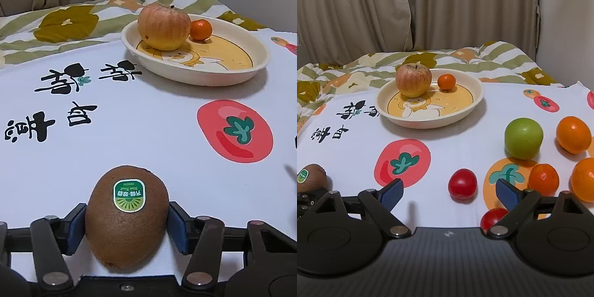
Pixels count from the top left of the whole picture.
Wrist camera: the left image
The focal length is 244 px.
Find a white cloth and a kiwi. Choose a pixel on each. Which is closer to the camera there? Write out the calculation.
White cloth: pixel (131, 135), depth ~ 21.4 cm
Kiwi: pixel (127, 215), depth ~ 12.2 cm
Compare the depths: 12.2 < 21.4
Closer: kiwi
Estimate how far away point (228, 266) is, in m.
0.134
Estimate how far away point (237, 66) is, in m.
0.279
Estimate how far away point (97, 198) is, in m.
0.130
